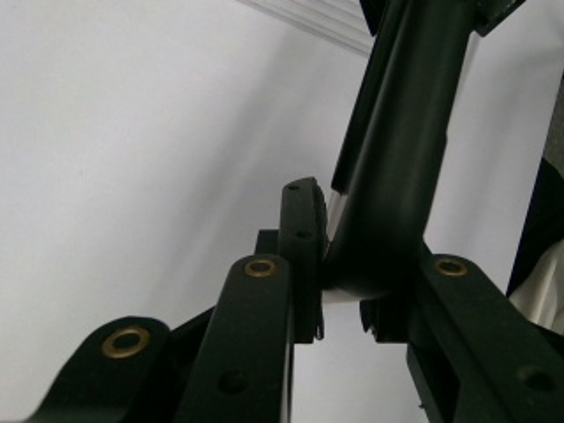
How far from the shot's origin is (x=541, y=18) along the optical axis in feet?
0.94

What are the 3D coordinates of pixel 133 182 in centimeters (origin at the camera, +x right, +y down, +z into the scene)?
(-8.7, -1.7, 23.3)

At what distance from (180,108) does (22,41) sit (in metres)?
0.11

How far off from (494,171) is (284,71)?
6.18 inches

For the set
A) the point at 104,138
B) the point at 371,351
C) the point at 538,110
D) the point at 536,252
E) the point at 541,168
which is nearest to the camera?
the point at 371,351

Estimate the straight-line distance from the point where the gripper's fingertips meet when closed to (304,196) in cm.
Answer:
1.7

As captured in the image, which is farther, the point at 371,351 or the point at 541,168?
the point at 541,168

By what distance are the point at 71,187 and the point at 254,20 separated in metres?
0.16

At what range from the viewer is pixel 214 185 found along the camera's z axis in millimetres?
235

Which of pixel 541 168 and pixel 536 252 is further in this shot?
pixel 541 168

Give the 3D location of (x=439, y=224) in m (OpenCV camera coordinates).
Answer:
(0.100, 0.008, 0.235)

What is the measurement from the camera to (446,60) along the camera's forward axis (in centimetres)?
7.3

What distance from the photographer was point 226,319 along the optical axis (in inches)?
2.52

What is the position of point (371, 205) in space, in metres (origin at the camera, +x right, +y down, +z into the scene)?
(0.017, -0.001, 0.073)

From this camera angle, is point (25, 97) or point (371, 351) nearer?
point (371, 351)

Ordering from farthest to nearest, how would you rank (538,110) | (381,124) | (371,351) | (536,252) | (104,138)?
1. (536,252)
2. (538,110)
3. (104,138)
4. (371,351)
5. (381,124)

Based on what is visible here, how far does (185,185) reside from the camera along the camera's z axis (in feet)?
0.77

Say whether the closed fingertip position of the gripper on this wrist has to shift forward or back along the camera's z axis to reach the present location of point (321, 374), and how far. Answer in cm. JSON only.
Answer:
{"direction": "forward", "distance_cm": 9.5}

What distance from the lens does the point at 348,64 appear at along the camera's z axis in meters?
0.27

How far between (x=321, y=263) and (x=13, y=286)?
0.20m

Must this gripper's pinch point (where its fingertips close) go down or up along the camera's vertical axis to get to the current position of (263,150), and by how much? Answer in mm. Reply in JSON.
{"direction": "up", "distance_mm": 46}

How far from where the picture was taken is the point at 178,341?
0.07 metres

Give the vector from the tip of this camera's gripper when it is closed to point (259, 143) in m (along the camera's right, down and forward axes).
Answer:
(-0.032, -0.050, 0.132)

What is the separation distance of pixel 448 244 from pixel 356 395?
0.345 ft

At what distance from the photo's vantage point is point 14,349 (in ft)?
0.67

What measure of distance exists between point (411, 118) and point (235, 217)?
168mm

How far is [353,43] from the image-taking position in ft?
0.88
